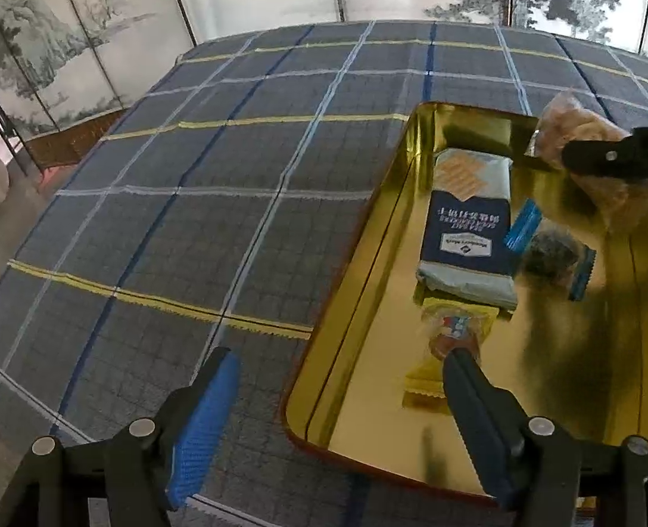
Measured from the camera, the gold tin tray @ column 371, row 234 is 7.8 inches away.
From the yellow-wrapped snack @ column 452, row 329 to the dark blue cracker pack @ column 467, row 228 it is 2.8 inches.
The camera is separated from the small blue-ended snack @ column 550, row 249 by 7.4 inches.
